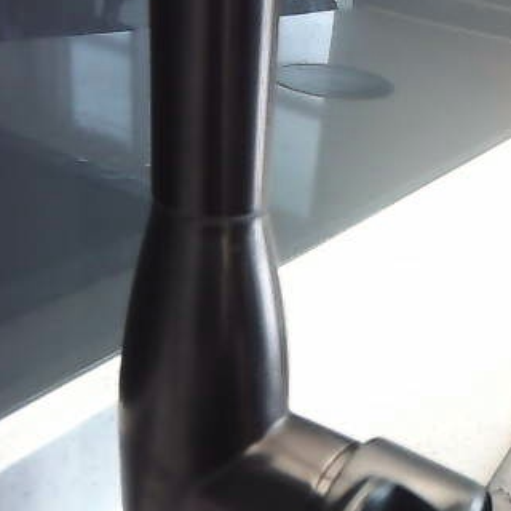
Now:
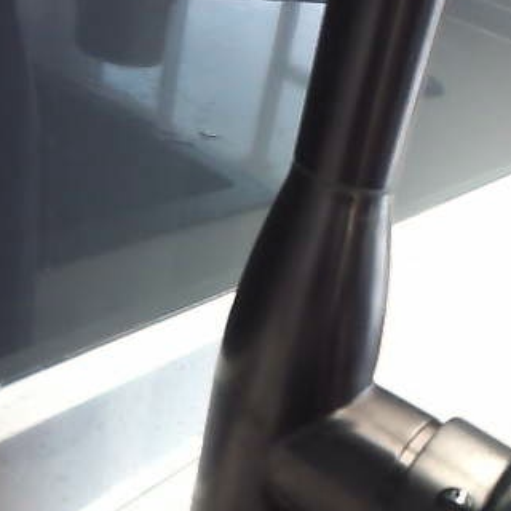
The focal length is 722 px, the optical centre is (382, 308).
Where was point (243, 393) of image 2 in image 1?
[146, 444]
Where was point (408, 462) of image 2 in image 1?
[323, 491]
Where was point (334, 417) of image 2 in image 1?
[246, 455]
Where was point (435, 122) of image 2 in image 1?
[365, 125]
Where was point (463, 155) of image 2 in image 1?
[404, 154]
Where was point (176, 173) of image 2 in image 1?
[74, 219]
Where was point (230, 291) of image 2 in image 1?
hidden
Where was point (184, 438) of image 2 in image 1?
hidden
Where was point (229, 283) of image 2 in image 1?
hidden
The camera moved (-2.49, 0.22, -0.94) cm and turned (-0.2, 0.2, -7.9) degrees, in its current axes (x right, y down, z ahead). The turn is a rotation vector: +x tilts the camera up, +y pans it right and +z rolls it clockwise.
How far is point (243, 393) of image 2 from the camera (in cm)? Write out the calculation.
Match in image 1: (146, 444)
Lens distortion: small
Without the rotation = (146, 444) rotated by (0.2, -0.2, 7.9) degrees = (127, 408)
Parallax in x = 127 - 243 = -116 px
Pixels from centre = 127 - 382 = -255 px
Depth = (focal length * move right - pixels from centre * move ahead) / parallax = (722 * (-2.49) - (-255) * (-0.94)) / (-116) = (-1797.78 - 239.7) / (-116) = -2037.48 / (-116) = 17.6 cm
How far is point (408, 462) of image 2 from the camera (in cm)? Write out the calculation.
Match in image 1: (323, 491)
Lens distortion: small
Without the rotation = (323, 491) rotated by (0.2, -0.2, 7.9) degrees = (296, 478)
Parallax in x = 296 - 408 = -112 px
Pixels from centre = 296 - 382 = -86 px
Depth = (focal length * move right - pixels from centre * move ahead) / parallax = (722 * (-2.49) - (-86) * (-0.94)) / (-112) = (-1797.78 - 80.84) / (-112) = -1878.62 / (-112) = 16.8 cm
